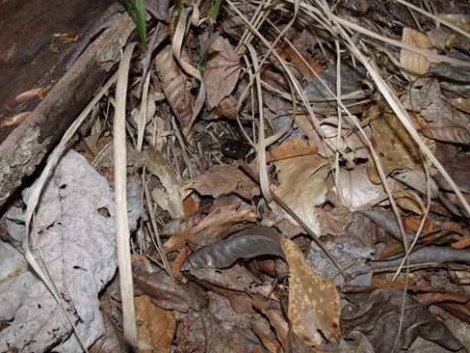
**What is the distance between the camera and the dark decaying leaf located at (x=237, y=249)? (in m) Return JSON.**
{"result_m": 0.553}

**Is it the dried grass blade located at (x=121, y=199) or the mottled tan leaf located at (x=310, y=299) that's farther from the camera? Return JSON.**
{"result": "mottled tan leaf"}

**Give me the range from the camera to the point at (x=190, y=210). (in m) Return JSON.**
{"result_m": 0.585}

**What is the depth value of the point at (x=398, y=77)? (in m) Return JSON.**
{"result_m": 0.639}

